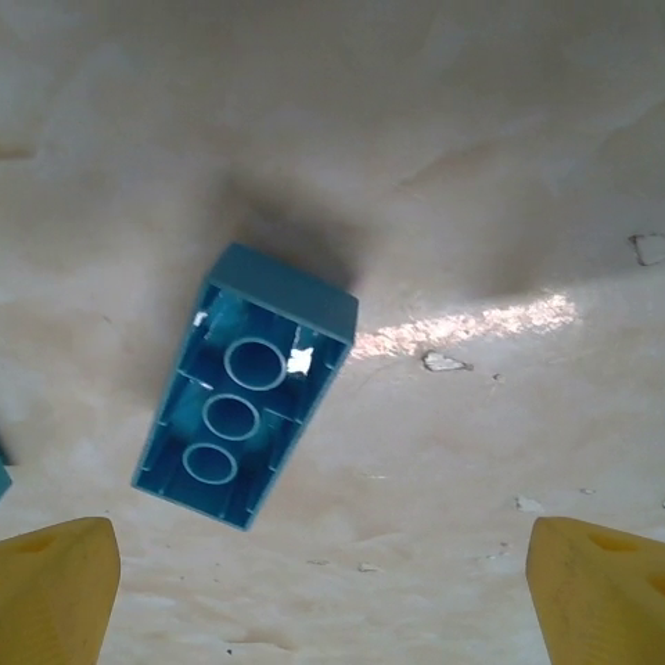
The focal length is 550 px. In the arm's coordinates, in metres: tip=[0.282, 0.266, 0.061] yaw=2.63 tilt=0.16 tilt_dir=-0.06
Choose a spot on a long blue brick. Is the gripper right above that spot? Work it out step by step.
Long blue brick: at (244, 389)
Spot straight below the gripper: (352, 375)
Error right in the picture: about -0.022 m
Error up in the picture: about 0.008 m (measured in the arm's xy plane; from this camera angle, the point appears below the landing spot)
Picture right, in the arm's axes = (cos(yaw), sin(yaw)) = (cos(2.63), sin(2.63)) = (-0.872, 0.490)
Picture up, in the arm's axes = (-sin(yaw), cos(yaw)) = (-0.490, -0.872)
Move = error right * picture right + error up * picture up = -0.022 * (-0.872, 0.490) + 0.008 * (-0.490, -0.872) = (0.015, -0.018) m
New position = tip + move = (0.282, 0.266) + (0.015, -0.018) = (0.297, 0.248) m
Length of the move = sqrt(0.015^2 + (-0.018)^2) = 0.023 m
Lined up (within 0.02 m)? 0.023 >= 0.02, so no
